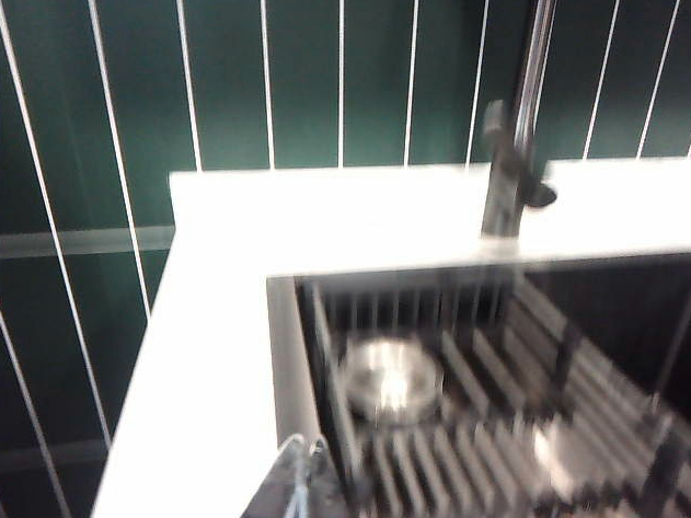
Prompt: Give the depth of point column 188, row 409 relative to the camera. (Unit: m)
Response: Roughly 0.294 m.

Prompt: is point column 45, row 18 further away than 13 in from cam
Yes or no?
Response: Yes.

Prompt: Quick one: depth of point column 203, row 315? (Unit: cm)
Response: 38.8 cm from the camera.

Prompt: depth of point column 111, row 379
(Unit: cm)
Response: It's roughly 62.8 cm from the lens.

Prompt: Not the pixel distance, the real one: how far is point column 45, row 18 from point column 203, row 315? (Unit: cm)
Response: Around 32.1 cm.

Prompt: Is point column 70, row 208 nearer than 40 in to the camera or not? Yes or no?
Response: Yes.

